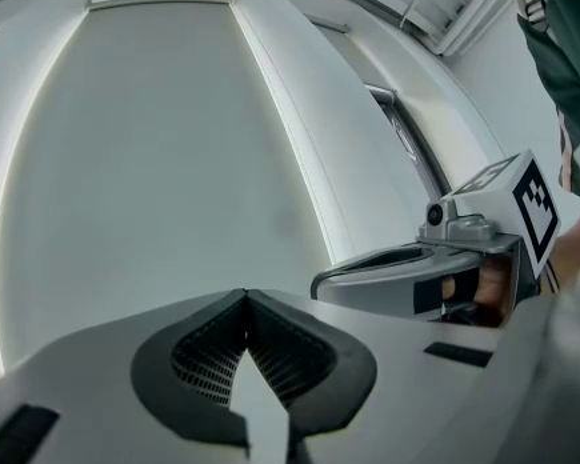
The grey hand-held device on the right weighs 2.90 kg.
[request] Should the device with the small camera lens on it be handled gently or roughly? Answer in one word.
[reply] Gently
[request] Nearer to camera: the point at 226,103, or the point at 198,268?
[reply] the point at 198,268
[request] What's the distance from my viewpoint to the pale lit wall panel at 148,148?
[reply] about 33.8 cm
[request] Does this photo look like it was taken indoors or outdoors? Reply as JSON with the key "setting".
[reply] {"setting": "indoors"}
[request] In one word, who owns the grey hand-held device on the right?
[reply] Unknown
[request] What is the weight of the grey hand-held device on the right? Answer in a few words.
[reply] 2.90 kg
